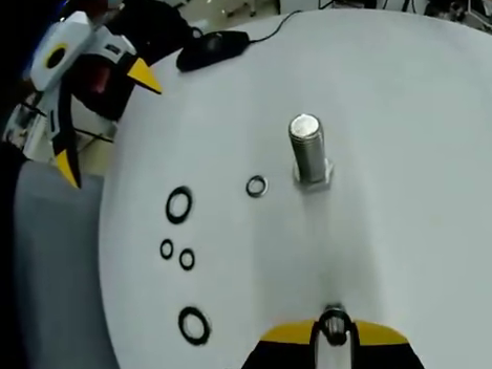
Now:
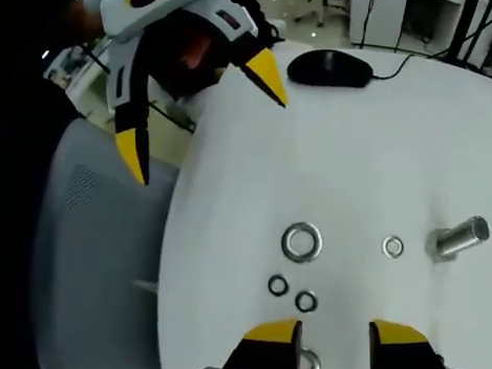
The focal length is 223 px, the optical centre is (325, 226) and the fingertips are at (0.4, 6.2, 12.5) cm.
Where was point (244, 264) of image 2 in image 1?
[145, 237]
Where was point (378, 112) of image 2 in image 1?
[250, 71]
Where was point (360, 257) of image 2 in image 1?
[226, 204]
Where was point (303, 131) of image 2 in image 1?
[187, 109]
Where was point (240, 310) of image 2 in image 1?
[147, 283]
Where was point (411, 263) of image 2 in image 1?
[278, 200]
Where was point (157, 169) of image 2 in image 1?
[89, 181]
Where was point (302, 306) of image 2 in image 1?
[184, 263]
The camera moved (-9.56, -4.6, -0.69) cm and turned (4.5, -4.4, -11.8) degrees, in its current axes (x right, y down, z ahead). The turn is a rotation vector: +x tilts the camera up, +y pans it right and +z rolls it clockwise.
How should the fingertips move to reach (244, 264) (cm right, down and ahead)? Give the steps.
In image 1: (145, 237)
Lens distortion: too large to triangulate
Depth ~ 19.1 cm
Right of the camera ~ -7.3 cm
Down from the camera ~ 3.5 cm
From the fingertips = (right, down, depth) - fingertips = (-7.3, 3.5, 19.1) - (0.4, 6.2, 12.5) = (-7.7, -2.7, 6.6) cm
Would the fingertips close on that exact spot? no
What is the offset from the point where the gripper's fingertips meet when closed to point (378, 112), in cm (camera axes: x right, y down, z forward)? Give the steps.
In image 1: (250, 71)
Lens distortion: too large to triangulate
Depth ~ 23.1 cm
Right of the camera ~ 6.1 cm
Down from the camera ~ -13.3 cm
From the fingertips = (right, down, depth) - fingertips = (6.1, -13.3, 23.1) - (0.4, 6.2, 12.5) = (5.7, -19.5, 10.6) cm
Would the fingertips close on that exact spot? no
